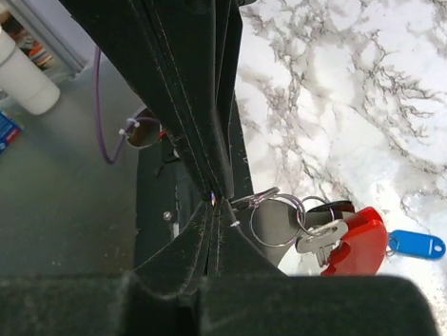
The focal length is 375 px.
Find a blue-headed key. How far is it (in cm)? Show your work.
Location: (418, 245)
Edge pixels: (414, 257), (418, 232)
Size in the image = √((418 − 414)² + (257 − 232)²) = 25 px
True size ≈ 2.3 cm
Depth = focal length × true size / size in the image = 375 × 2.3 / 25 = 34.5 cm
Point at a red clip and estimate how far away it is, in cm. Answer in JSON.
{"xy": [357, 238], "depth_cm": 16.9}
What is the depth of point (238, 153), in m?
0.492
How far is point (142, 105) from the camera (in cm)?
63.8
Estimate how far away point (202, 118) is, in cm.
12.3
